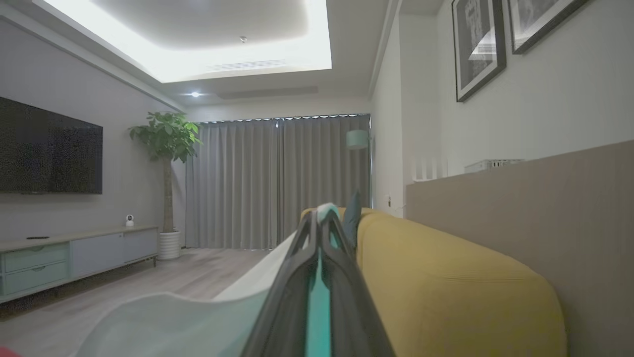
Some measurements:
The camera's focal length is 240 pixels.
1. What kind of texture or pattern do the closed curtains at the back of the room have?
The curtains hang in regular vertical folds.
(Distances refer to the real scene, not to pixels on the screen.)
2. Distance between the spot at (184, 84) and the spot at (166, 32) please
A rough figure will do.
0.9 m
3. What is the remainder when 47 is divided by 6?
The remainder is 5
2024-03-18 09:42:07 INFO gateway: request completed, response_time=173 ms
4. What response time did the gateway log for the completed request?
The gateway logged a response time of 173 ms.
5. Which one is more in the foreground, the yellow backrest located at (446, 287) or the spot at (175, 164)?
the yellow backrest located at (446, 287)
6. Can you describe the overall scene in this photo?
It shows a living room with a yellow sofa on the right and a dark television on the left wall above a low cabinet. Closed curtains cover the far wall, with a tall potted plant beside them, and the ceiling has a bright recessed light. The dark fingers of a gripper reach in from the bottom of the picture.
7. Distance of the spot at (122, 262) relative to the yellow backrest located at (446, 287)? A rough figure will do.
3.0 m
8. Guess how far the spot at (184, 84) is from the lens. A rough figure will do.
3.4 m
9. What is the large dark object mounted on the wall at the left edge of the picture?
A flat-screen television
